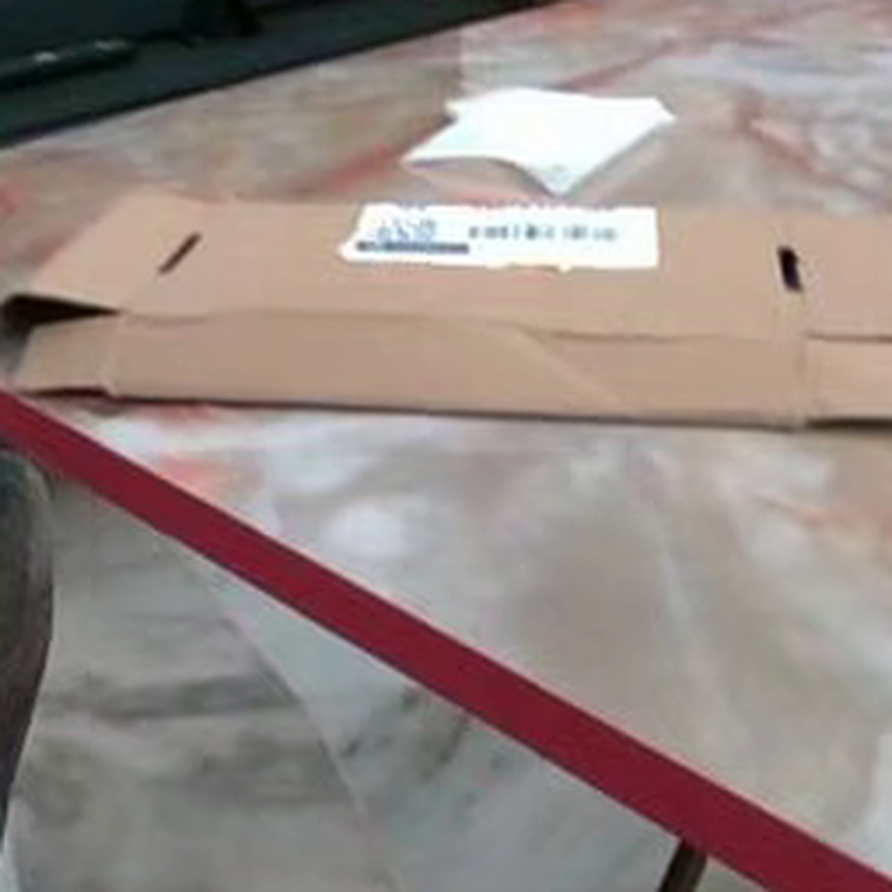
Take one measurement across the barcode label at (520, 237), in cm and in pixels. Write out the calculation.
Physical size ≈ 9.9 cm
Edge pixels: (355, 233), (656, 241)
Size in the image = √((656 − 355)² + (241 − 233)²) = 301 px
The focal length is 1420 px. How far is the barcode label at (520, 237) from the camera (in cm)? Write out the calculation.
Depth = focal length × physical size / size in the image = 1420 × 9.9 / 301 = 46.7 cm
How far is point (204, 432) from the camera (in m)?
0.385
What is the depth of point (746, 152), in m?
0.577
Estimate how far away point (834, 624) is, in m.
0.289
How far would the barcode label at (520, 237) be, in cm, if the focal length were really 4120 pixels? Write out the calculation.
Depth = focal length × physical size / size in the image = 4120 × 9.9 / 301 = 135.5 cm
